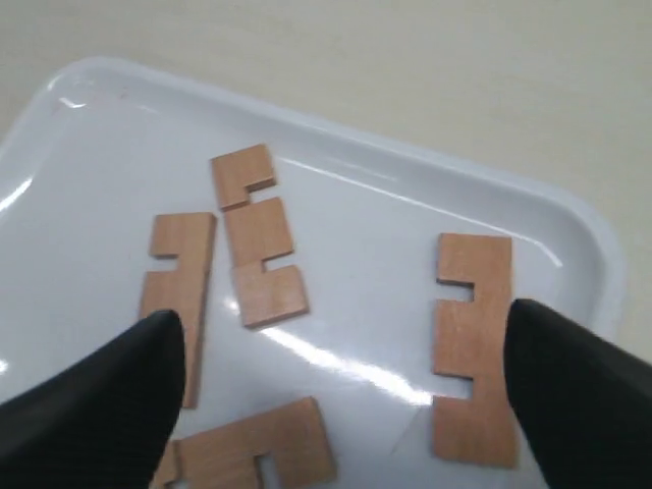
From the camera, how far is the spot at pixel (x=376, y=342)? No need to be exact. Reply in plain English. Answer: The spot at pixel (x=376, y=342) sits about 0.18 meters away.
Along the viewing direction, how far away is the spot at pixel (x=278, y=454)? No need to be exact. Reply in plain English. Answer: Close to 0.17 meters.
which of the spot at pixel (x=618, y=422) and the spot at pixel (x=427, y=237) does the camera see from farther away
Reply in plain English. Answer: The spot at pixel (x=427, y=237) lies farther out.
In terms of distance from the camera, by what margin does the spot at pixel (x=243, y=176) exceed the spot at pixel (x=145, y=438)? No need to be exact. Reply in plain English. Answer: By about 0.11 meters.
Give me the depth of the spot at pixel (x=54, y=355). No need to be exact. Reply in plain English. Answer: It's roughly 0.20 meters from the lens.
